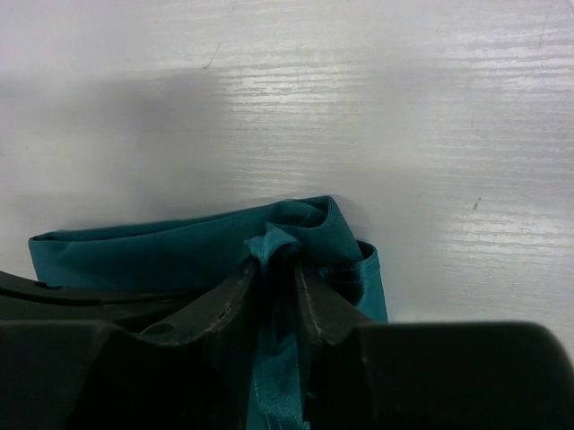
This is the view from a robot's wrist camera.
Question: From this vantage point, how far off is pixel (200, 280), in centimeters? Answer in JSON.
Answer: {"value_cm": 17.0}

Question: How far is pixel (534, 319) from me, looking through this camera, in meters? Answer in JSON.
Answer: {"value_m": 0.141}

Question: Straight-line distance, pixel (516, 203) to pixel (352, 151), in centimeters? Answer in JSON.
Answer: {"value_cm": 6.3}

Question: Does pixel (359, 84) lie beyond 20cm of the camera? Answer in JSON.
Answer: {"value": false}

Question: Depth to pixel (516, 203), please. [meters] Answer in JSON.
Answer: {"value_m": 0.130}

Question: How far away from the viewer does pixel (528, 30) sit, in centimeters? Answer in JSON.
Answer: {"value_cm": 11.3}

